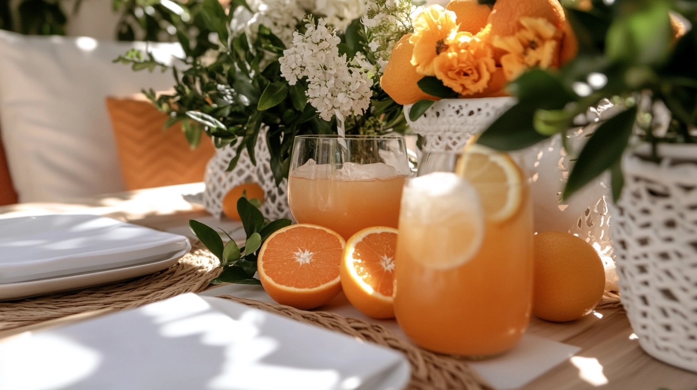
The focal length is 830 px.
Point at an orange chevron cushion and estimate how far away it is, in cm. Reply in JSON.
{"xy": [154, 146], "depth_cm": 146.1}
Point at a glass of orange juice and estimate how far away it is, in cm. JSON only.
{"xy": [466, 254], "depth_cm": 49.3}
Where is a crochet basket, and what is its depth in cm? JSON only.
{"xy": [534, 161], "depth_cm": 62.9}
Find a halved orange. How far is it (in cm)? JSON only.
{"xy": [370, 271], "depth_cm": 57.4}
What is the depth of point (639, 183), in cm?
49.7
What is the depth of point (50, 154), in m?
1.46
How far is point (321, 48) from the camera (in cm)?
67.2
